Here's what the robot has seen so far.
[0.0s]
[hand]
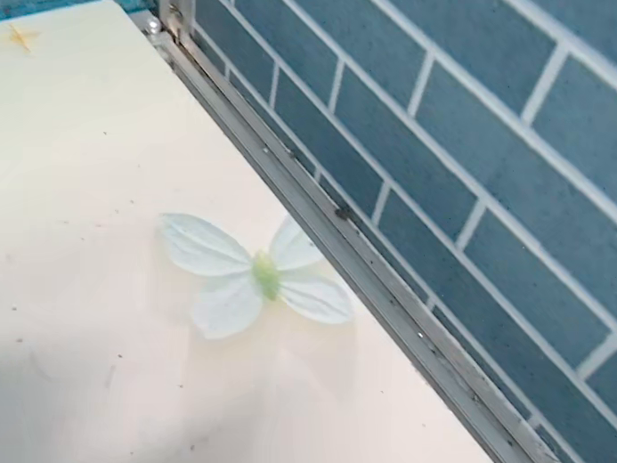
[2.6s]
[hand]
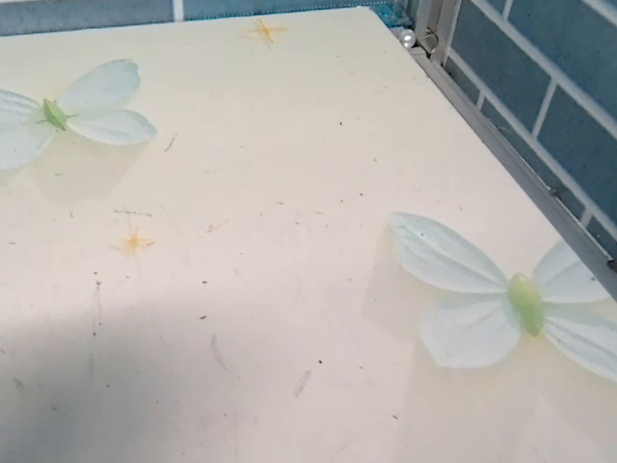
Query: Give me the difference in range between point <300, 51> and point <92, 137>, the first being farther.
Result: 8.3cm
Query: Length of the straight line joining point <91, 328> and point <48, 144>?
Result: 12.0cm
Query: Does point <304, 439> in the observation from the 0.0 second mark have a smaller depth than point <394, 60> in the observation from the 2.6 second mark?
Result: yep
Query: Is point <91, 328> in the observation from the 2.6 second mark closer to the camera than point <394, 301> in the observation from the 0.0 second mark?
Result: yep
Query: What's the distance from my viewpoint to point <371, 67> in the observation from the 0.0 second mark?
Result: 38.1cm
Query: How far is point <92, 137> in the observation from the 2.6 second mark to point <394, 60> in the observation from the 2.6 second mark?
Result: 18.8cm
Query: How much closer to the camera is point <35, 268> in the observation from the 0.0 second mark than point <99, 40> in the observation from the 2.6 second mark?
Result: 7.6cm
